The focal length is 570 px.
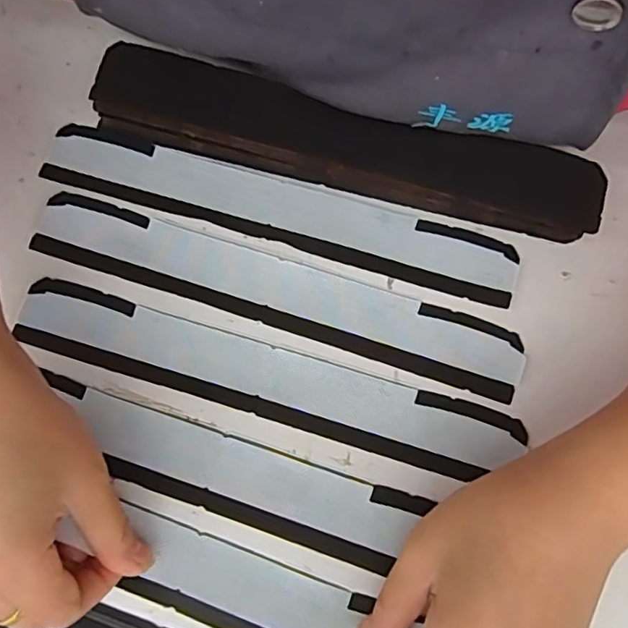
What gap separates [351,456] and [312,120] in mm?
167

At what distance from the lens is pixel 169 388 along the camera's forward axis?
28.9cm

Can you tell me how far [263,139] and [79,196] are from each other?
0.357 ft

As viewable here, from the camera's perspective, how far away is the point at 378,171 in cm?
28.9

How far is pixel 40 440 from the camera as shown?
8.72 inches

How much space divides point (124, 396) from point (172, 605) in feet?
0.330

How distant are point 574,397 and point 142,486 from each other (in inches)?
8.39

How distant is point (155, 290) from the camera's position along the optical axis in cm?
30.2

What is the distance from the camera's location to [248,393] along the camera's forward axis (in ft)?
0.943

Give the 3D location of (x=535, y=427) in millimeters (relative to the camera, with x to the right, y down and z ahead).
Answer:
(107, 55, 277)

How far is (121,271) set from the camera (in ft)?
1.004

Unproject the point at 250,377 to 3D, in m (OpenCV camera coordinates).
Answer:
(-0.032, 0.032, 0.289)

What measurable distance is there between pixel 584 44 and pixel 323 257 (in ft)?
0.500

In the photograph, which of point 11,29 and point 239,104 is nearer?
point 239,104

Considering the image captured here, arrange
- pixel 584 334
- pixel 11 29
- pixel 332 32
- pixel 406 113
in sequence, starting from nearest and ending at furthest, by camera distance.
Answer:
pixel 332 32, pixel 406 113, pixel 584 334, pixel 11 29

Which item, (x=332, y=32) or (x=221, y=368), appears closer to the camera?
(x=332, y=32)

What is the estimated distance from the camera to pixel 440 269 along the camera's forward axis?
300 mm

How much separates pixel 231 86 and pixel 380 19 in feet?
0.393

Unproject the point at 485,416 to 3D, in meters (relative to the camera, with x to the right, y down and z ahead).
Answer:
(0.084, 0.050, 0.282)

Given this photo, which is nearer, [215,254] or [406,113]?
[406,113]

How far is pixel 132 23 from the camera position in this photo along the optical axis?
265 millimetres

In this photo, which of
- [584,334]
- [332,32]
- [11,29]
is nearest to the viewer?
[332,32]

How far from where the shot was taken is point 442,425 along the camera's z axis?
0.282 meters
